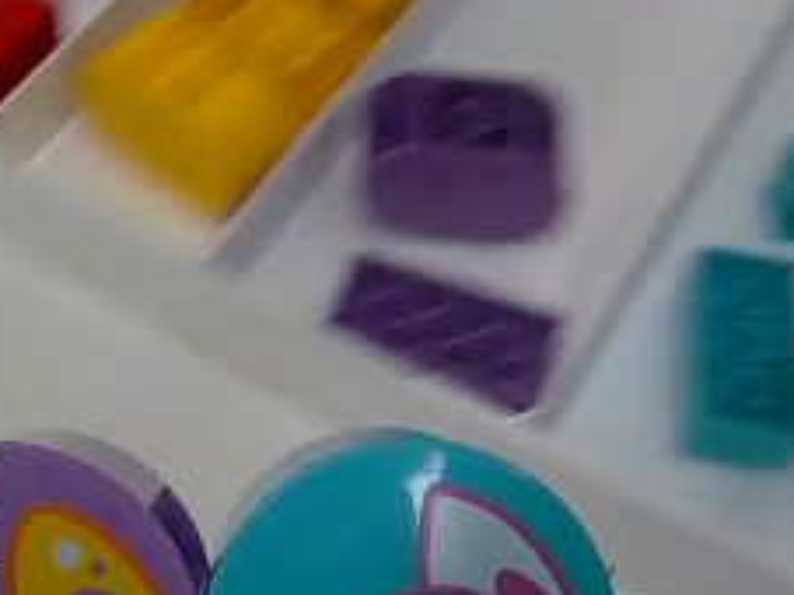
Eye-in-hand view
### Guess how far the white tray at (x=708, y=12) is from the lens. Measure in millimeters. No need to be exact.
around 501 millimeters

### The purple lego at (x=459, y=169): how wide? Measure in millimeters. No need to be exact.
around 56 millimeters

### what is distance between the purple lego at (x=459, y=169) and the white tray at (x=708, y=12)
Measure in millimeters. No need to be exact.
around 164 millimeters

